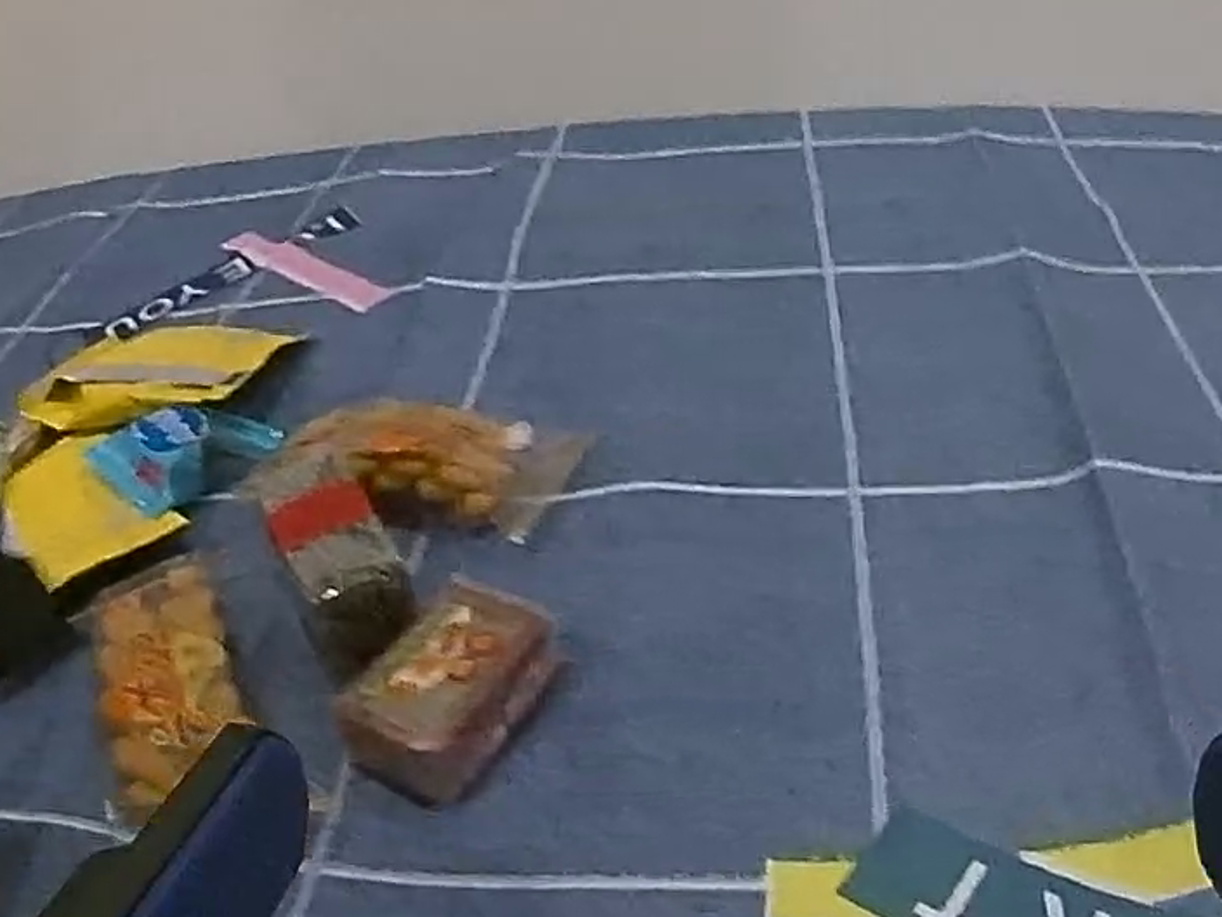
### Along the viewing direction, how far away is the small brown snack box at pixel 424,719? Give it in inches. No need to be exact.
Approximately 9 in.

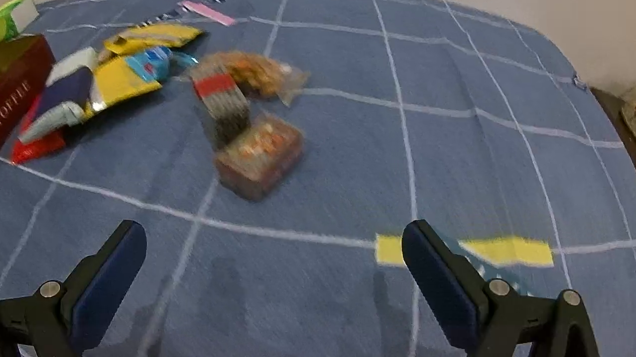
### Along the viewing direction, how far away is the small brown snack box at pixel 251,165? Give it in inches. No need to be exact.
Approximately 7 in.

